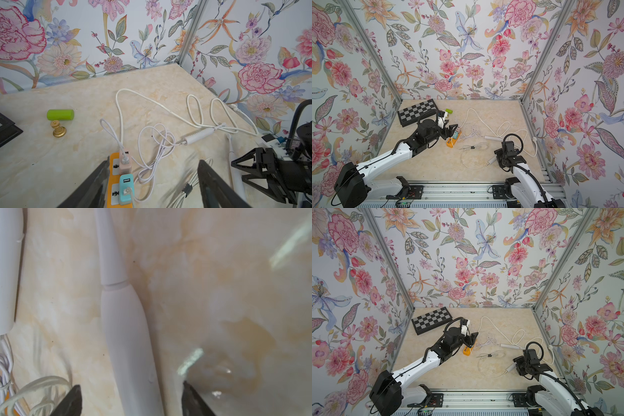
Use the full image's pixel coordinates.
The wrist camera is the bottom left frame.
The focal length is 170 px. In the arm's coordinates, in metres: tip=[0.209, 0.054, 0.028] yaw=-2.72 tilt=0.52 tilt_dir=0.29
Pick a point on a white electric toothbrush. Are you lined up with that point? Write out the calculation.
White electric toothbrush: at (125, 339)
Spot straight below the gripper: (133, 397)
Error right in the image ≈ -0.005 m
Error up in the image ≈ 0.034 m
Image right, in the arm's axes = (cos(yaw), sin(yaw)) = (cos(-2.72), sin(-2.72)) = (-0.912, -0.409)
Image up, in the arm's axes = (-sin(yaw), cos(yaw)) = (0.409, -0.912)
Move = error right * image right + error up * image up = -0.005 * (-0.912, -0.409) + 0.034 * (0.409, -0.912) = (0.018, -0.029) m
Goal = tip + move = (0.209, 0.054) + (0.018, -0.029) = (0.227, 0.025) m
Distance to move = sqrt(0.018^2 + (-0.029)^2) = 0.034 m
Lined up (within 0.02 m)? 0.034 >= 0.02, so no
